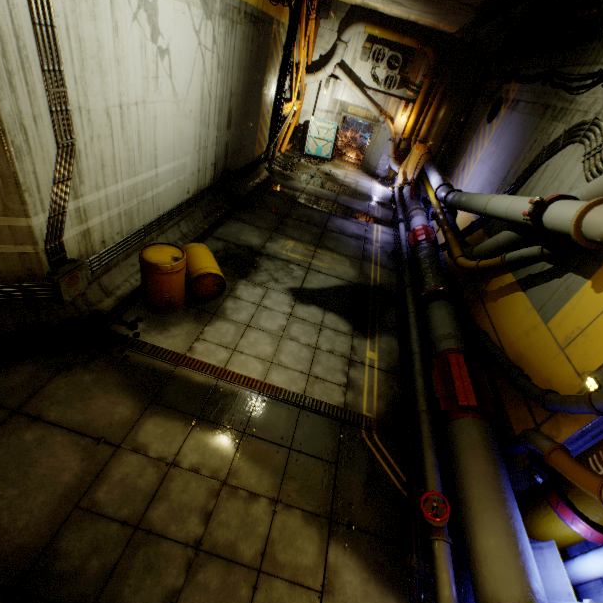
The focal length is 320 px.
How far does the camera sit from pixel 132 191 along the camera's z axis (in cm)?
629

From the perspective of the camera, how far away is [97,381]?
5.00 meters

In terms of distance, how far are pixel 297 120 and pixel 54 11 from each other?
55.8ft

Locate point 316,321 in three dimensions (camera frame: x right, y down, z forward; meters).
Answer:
(0.34, 0.46, 7.38)

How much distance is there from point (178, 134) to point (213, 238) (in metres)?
2.78

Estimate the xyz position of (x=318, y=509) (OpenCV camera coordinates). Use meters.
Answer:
(0.23, 2.80, 4.34)

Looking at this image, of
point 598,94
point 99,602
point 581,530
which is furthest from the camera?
point 598,94

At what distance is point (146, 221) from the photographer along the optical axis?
7.09 m

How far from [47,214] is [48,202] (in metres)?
0.17

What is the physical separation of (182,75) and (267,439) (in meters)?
7.29

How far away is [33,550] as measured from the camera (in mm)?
3399

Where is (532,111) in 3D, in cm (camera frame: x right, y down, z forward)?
(632, -520, 866)

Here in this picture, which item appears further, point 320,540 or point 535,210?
point 535,210

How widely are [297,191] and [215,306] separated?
8.66 m

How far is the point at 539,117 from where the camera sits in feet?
26.9

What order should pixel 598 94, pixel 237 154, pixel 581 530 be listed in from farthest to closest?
pixel 237 154 > pixel 598 94 > pixel 581 530

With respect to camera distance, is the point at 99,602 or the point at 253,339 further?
the point at 253,339

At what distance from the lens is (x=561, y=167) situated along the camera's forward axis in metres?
6.69

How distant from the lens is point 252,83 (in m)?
10.3

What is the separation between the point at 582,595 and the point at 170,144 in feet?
33.5

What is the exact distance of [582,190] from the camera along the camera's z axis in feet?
15.9

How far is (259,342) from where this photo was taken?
6.45 m

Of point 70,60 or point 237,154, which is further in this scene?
point 237,154
